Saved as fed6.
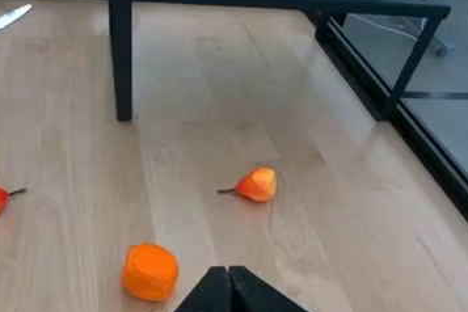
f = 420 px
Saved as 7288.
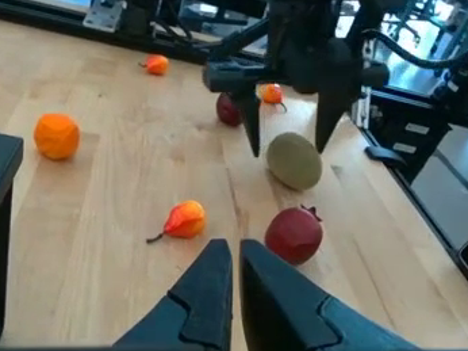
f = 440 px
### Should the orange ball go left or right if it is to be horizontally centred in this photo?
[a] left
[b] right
[b] right

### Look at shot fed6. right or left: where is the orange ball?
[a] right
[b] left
[b] left

